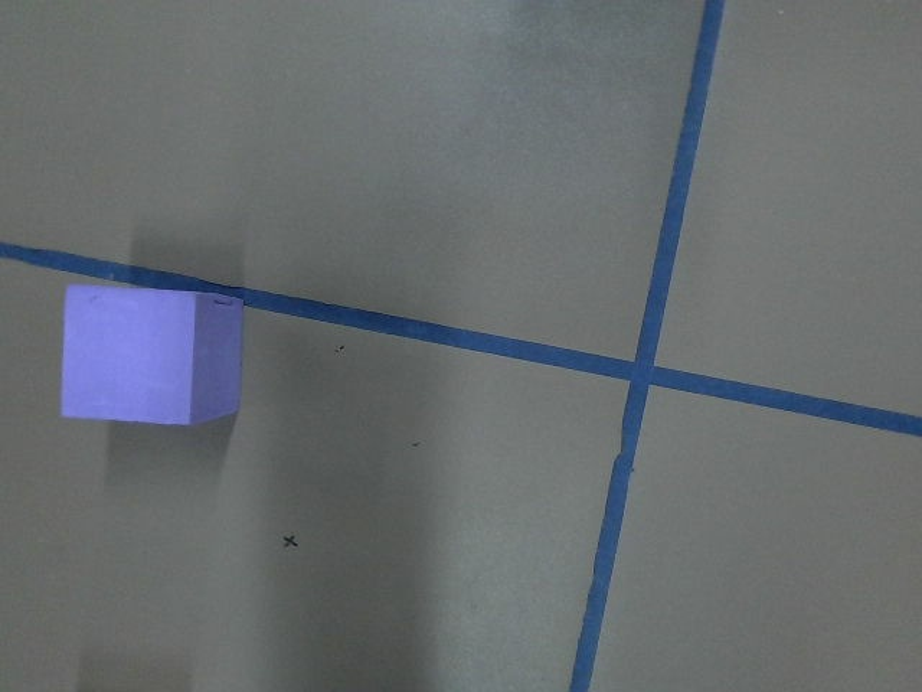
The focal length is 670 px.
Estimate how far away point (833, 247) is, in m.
0.35
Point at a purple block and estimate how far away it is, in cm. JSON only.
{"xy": [151, 356], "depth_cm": 29.8}
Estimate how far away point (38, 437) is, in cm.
36.1
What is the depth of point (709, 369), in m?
0.35
